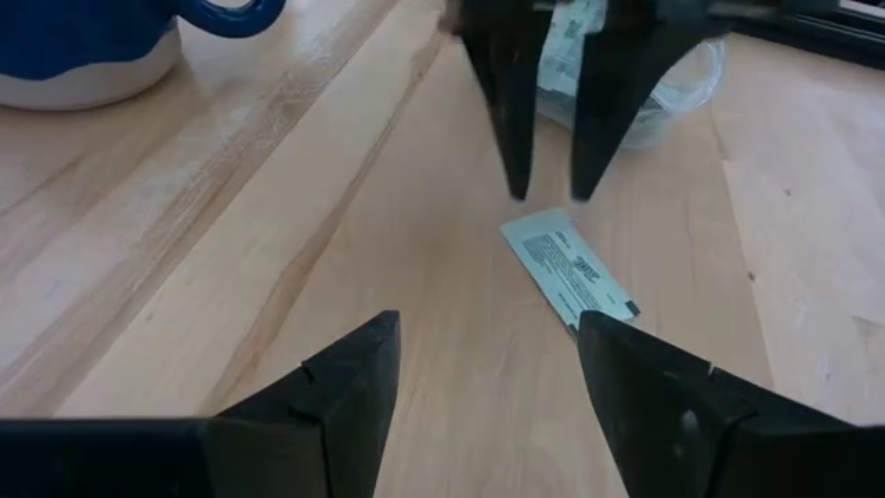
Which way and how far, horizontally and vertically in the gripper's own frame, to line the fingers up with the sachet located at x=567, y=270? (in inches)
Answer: 1.7 right / 0.8 down
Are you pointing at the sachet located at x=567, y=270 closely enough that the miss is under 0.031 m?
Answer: No.
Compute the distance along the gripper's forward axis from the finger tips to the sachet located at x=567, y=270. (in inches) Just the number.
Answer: 3.3
